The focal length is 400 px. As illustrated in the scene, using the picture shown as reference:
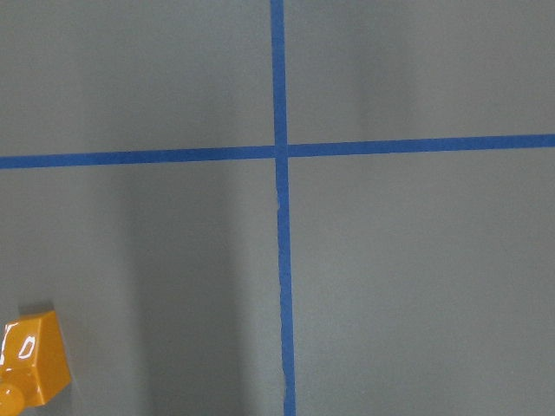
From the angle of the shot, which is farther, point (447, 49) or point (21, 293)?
point (21, 293)

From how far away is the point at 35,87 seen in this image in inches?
12.51

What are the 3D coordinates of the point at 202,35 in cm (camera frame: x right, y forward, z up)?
(-5.9, 30.9, 13.2)

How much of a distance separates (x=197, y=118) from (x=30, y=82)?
13.6 cm

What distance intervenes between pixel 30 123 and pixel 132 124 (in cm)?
8.3

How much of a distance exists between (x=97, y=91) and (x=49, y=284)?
0.164 metres

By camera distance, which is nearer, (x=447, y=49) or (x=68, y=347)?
(x=447, y=49)

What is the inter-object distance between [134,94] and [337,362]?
271 millimetres

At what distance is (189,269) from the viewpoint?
12.91 inches

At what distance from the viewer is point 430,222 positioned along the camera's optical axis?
1.039ft

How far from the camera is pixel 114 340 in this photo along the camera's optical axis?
33.6cm

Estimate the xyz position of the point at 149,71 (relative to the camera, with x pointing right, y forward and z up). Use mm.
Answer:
(-101, 313, 106)

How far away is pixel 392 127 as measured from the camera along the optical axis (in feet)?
1.018

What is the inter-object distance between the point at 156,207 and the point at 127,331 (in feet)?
0.354

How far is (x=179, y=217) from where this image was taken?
12.76 inches

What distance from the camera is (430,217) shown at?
0.316m

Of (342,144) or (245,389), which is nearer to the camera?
(342,144)

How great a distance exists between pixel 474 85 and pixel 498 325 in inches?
7.53

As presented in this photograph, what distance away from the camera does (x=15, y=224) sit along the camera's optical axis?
1.082 feet

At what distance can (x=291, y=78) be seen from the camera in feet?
1.016

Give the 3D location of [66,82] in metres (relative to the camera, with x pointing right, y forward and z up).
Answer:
(-0.168, 0.317, 0.098)
